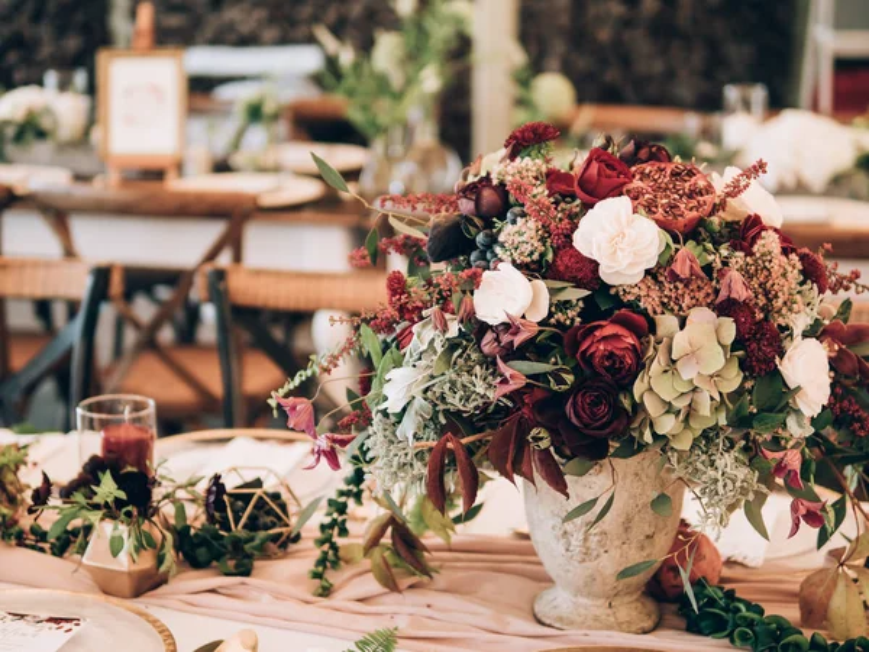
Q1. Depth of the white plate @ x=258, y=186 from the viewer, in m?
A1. The white plate @ x=258, y=186 sits about 3.856 m away.

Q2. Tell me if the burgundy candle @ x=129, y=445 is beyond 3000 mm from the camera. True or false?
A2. False

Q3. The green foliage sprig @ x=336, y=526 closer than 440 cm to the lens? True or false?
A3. True

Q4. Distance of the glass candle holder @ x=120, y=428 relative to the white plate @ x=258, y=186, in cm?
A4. Approximately 207.0 cm.

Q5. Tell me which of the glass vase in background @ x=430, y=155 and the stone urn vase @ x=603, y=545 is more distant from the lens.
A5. The glass vase in background is deeper.

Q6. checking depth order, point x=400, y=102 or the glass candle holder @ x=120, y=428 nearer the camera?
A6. Should be the glass candle holder @ x=120, y=428.

